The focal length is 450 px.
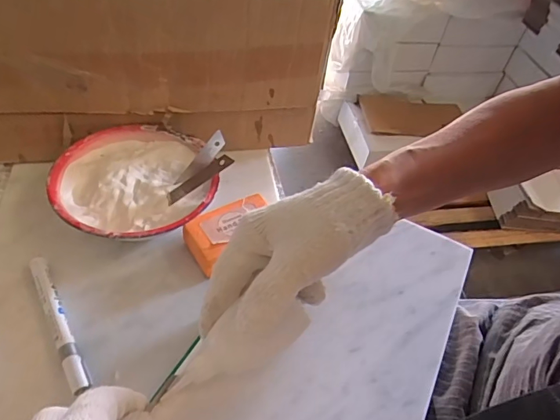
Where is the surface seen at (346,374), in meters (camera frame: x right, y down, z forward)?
(0.045, 0.112, 0.304)

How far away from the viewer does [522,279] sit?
1.558m

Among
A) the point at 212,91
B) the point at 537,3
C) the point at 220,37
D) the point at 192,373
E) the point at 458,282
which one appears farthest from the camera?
the point at 537,3

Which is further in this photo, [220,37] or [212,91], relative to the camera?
[212,91]

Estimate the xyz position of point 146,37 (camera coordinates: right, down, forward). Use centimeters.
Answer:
(-13.3, -17.2, 44.6)

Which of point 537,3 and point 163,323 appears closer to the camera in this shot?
point 163,323

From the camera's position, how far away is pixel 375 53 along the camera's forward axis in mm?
1502

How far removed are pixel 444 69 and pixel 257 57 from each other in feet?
4.310

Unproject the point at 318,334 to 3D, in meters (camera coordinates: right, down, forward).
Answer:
(0.028, 0.089, 0.321)

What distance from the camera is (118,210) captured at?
455 millimetres

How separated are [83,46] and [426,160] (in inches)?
13.85

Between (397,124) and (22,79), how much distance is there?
1.317 metres

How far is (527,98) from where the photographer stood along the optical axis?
34.1 centimetres

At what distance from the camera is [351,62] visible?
1.544m

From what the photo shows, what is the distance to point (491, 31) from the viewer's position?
152.3 cm

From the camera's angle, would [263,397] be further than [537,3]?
No

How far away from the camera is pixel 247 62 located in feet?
1.622

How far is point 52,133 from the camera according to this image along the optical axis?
0.517 m

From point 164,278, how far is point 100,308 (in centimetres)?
6.5

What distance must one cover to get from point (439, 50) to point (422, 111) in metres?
0.215

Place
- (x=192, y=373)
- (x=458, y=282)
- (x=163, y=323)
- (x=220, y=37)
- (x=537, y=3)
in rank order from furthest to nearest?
(x=537, y=3)
(x=220, y=37)
(x=163, y=323)
(x=458, y=282)
(x=192, y=373)

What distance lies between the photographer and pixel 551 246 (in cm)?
154.6

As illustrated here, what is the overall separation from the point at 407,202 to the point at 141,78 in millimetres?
322
